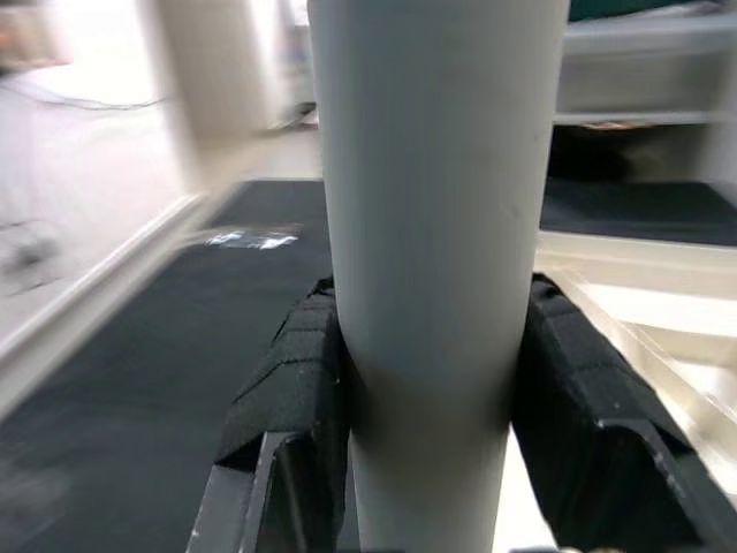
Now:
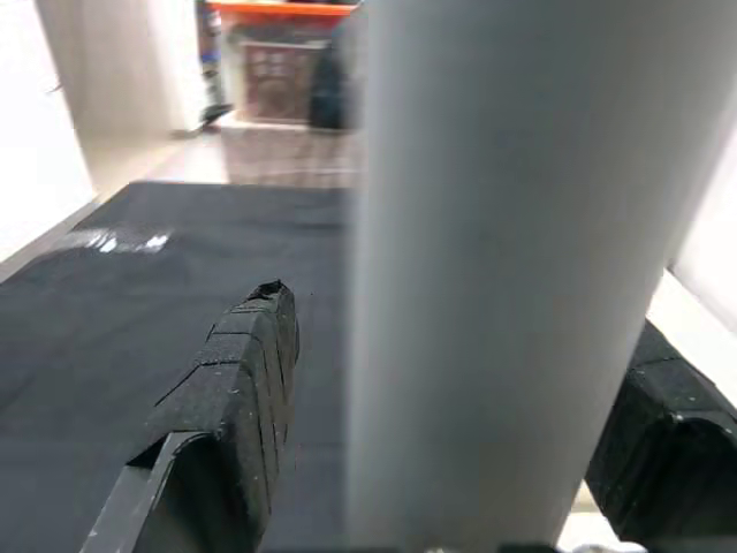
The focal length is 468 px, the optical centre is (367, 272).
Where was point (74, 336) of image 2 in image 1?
[209, 330]
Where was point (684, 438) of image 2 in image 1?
on the gripper
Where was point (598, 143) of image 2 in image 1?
out of view
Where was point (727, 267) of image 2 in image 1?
out of view
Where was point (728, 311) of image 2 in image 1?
out of view
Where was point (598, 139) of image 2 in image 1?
out of view
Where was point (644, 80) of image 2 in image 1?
out of view
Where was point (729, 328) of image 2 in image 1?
out of view
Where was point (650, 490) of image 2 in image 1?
on the gripper
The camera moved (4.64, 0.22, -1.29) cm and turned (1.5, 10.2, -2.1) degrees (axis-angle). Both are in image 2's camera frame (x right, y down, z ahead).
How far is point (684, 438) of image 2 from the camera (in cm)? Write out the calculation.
Same point in image 1: it moves with the camera, so can't triangulate
Estimated depth: about 6.3 cm
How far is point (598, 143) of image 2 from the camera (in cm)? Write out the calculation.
Same point in image 1: out of view, so can't triangulate
Estimated depth: about 4.6 cm
